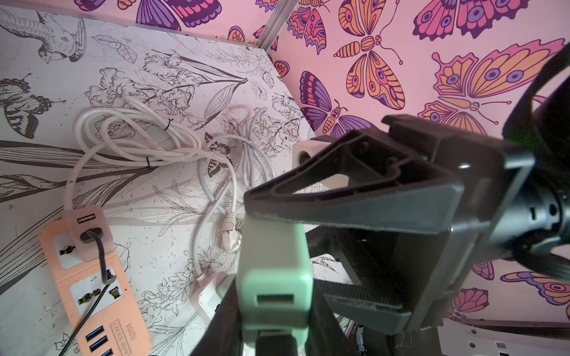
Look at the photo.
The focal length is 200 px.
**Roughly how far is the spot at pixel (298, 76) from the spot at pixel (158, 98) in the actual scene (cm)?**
44.9 cm.

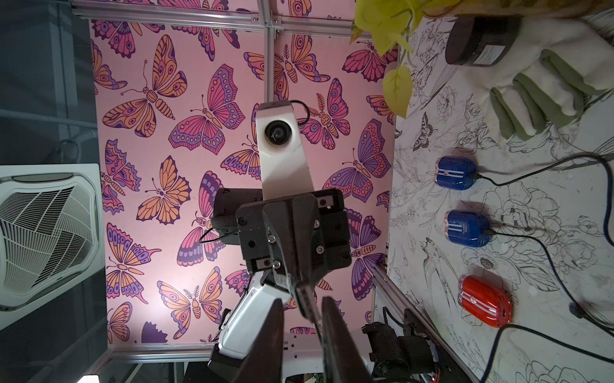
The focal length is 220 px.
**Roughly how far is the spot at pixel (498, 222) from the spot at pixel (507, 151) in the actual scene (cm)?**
10.0 cm.

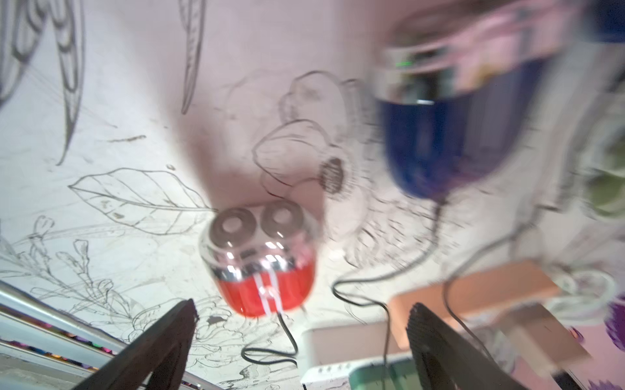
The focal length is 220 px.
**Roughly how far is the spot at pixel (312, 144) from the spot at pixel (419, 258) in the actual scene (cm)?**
14.7 cm.

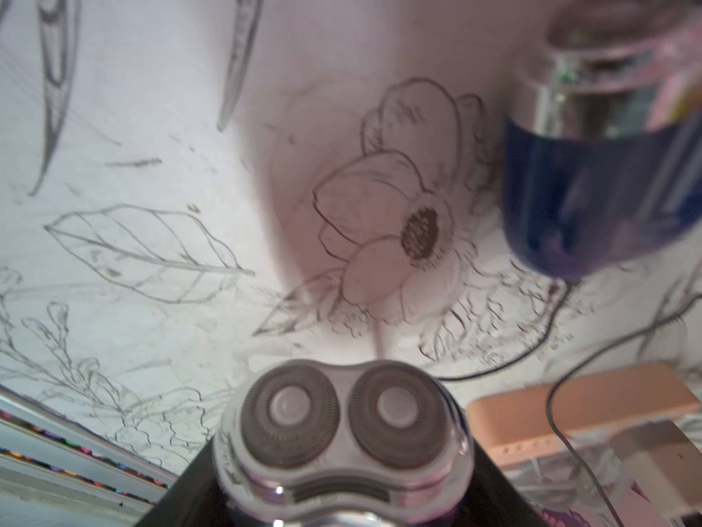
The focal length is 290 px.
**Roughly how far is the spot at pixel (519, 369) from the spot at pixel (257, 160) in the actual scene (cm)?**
20.5 cm.

